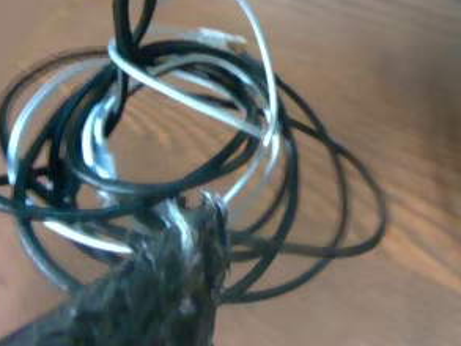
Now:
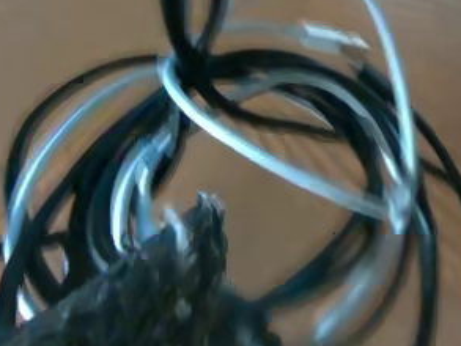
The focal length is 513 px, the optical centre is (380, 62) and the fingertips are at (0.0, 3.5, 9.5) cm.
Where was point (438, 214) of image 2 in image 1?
[304, 165]
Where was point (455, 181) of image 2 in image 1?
[324, 137]
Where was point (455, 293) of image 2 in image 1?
[317, 223]
